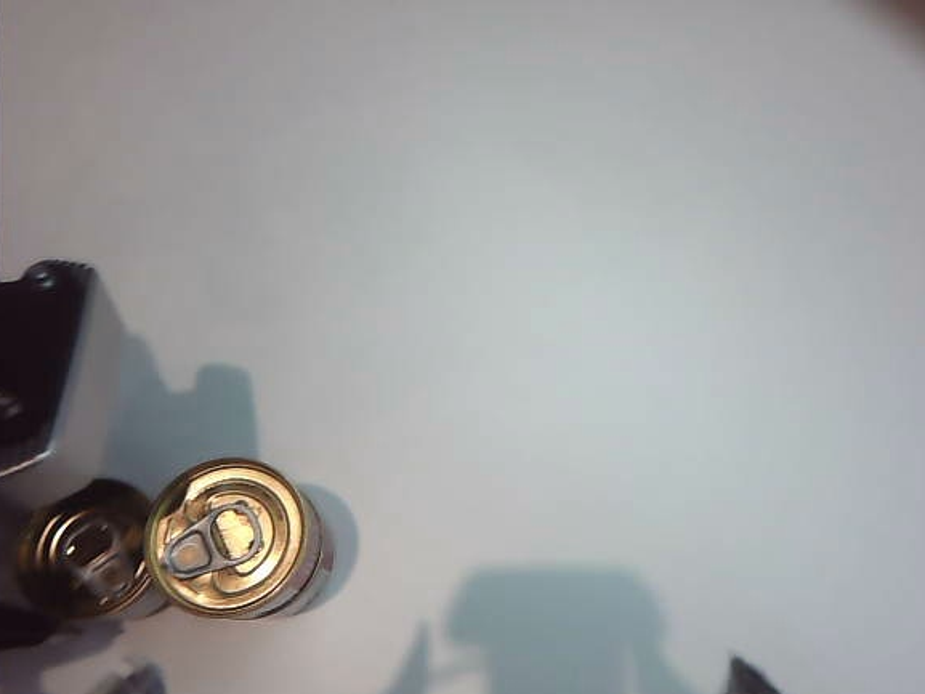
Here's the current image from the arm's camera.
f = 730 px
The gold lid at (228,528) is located 18.2cm from the end effector's fingertips.
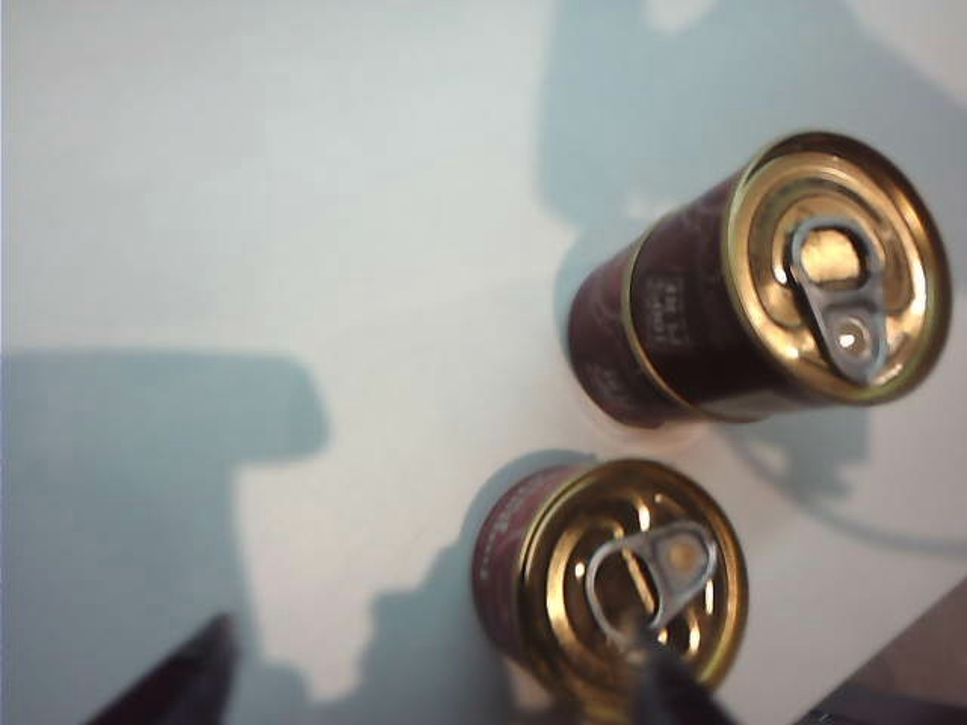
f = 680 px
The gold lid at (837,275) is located 10.1cm from the end effector's fingertips.
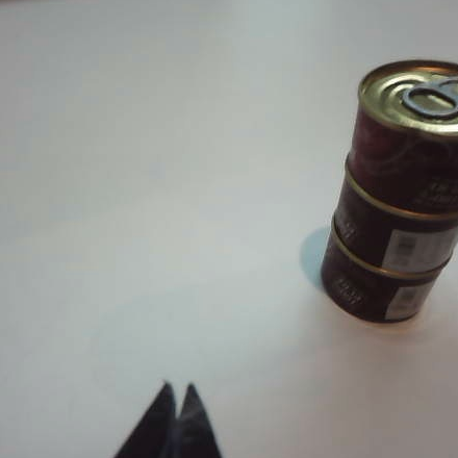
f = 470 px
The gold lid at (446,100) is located 14.2cm from the end effector's fingertips.
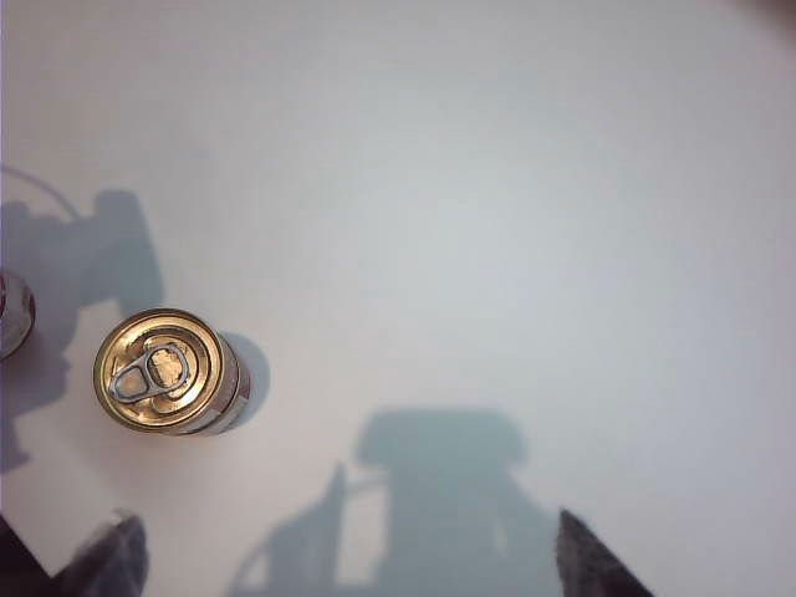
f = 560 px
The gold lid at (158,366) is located 18.2cm from the end effector's fingertips.
